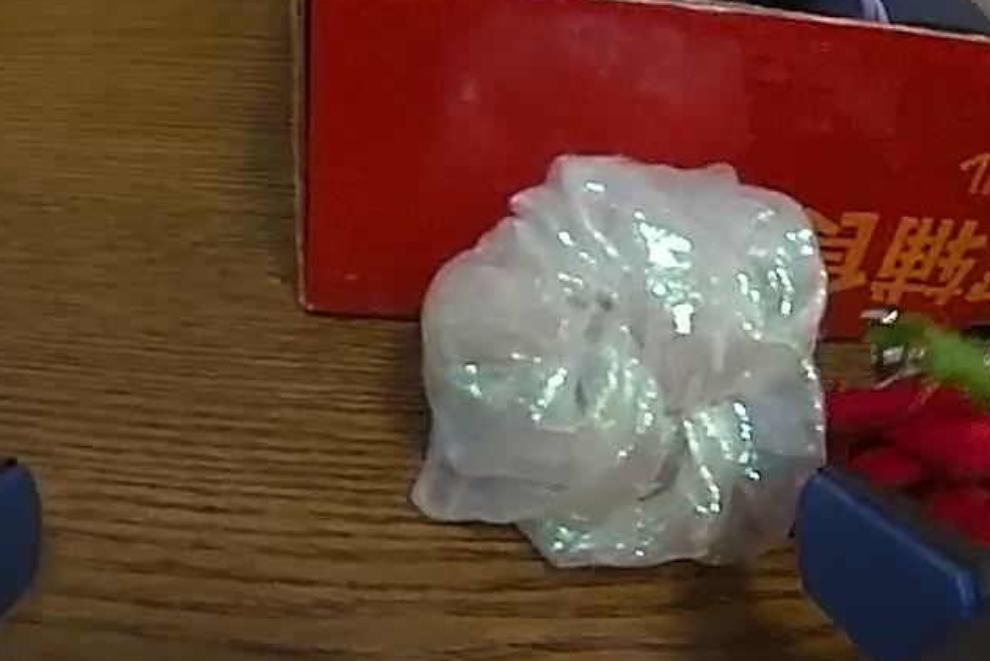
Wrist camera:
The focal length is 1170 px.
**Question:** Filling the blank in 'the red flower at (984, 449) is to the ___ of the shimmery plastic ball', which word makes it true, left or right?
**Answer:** right

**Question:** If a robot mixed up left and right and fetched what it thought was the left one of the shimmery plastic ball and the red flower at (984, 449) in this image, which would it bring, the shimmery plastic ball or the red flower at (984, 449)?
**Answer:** the red flower

